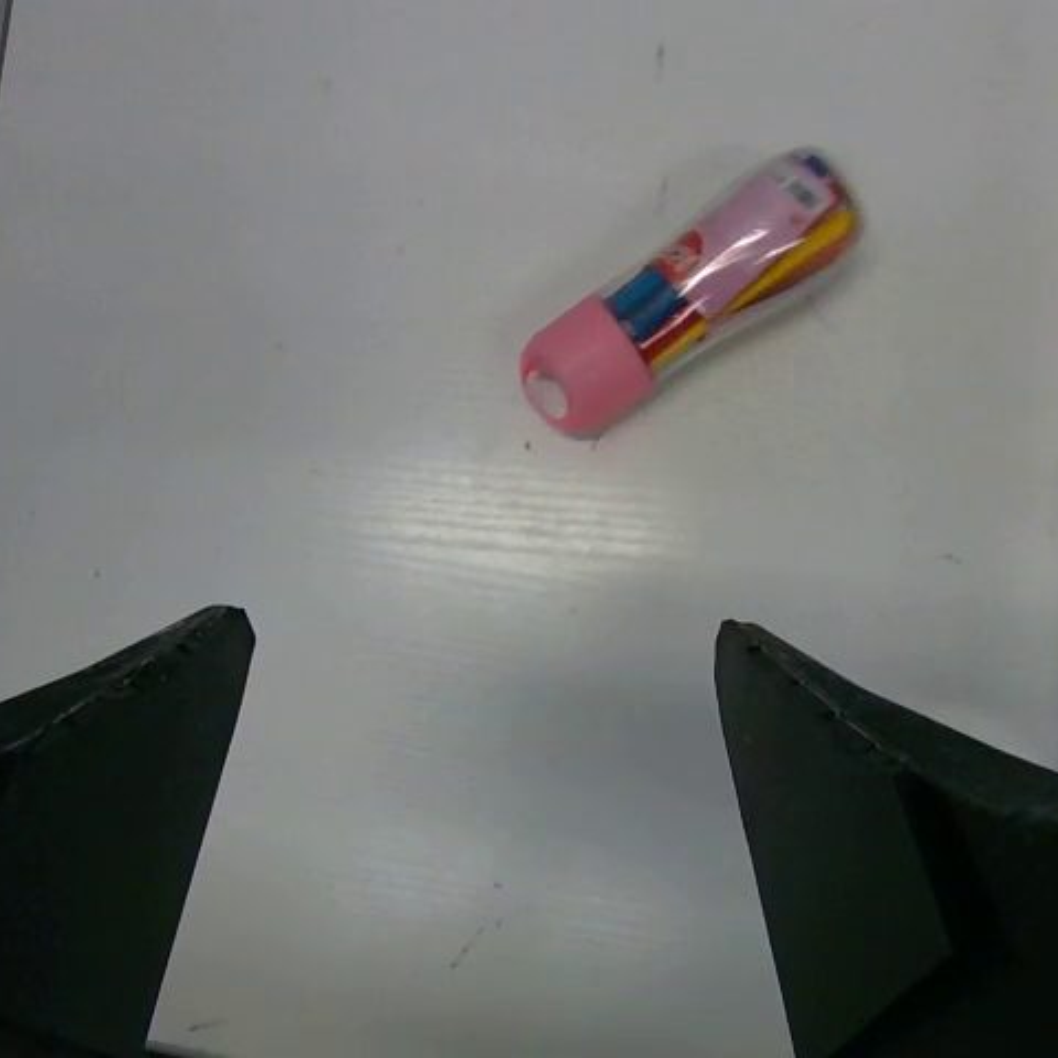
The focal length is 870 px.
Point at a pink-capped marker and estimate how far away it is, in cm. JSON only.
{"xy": [772, 241], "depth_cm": 30.4}
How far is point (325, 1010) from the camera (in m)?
0.35
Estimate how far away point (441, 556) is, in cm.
35.2
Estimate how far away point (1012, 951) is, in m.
0.06
